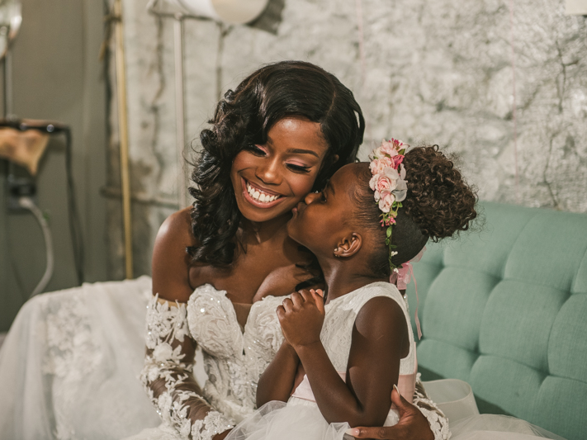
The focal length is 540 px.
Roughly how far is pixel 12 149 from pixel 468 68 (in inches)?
119

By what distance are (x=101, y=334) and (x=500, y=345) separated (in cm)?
154

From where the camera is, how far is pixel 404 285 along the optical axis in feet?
4.21

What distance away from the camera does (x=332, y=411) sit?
109 centimetres

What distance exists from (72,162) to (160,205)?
0.86 meters

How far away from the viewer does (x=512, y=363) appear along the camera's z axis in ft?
5.21

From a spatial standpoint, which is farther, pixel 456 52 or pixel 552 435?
pixel 456 52

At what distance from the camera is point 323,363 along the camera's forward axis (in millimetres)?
1112

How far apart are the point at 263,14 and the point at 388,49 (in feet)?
3.14

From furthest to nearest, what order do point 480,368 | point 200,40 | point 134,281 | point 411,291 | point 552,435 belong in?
point 200,40 → point 134,281 → point 411,291 → point 480,368 → point 552,435

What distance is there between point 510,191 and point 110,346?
5.43 ft

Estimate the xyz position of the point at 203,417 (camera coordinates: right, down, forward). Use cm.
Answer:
(-22, 47, 130)

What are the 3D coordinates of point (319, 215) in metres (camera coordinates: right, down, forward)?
(0.06, -0.01, 1.23)

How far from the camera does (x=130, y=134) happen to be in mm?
4242

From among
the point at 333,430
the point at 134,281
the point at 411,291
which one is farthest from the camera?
the point at 134,281

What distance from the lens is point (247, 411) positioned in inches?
56.9

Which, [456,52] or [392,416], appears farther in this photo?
[456,52]

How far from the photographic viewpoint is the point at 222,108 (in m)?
1.38

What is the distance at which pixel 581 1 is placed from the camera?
1549 mm

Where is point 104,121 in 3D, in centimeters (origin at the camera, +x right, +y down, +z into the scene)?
(-153, -79, 441)

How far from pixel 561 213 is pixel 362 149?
3.39 feet

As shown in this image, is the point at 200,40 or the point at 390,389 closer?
the point at 390,389

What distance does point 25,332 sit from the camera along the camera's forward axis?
219 cm
